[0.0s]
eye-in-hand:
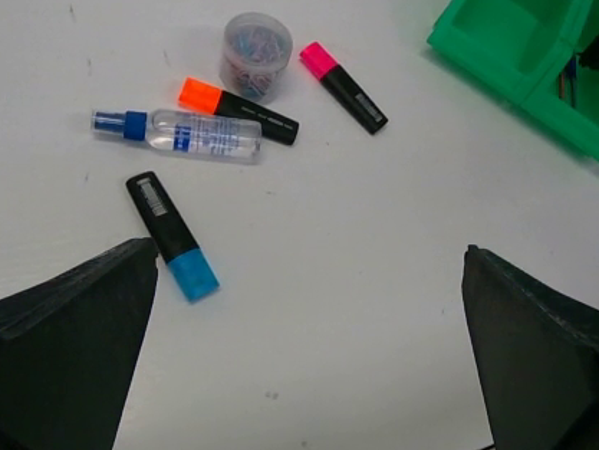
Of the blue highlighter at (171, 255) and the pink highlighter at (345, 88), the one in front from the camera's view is the blue highlighter.
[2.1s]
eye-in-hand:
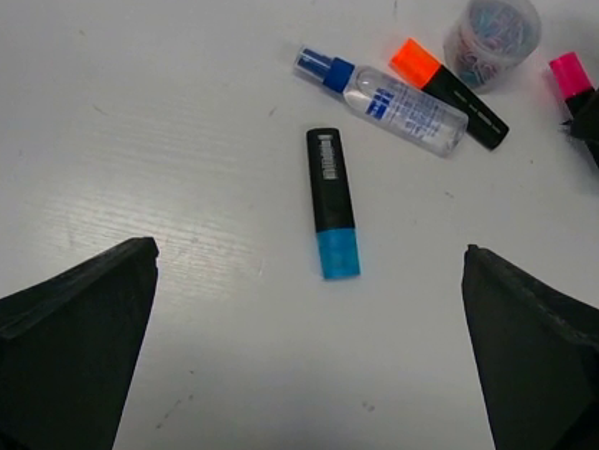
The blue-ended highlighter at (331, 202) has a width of 25 mm.
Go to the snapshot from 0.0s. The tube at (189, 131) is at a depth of 442 mm.
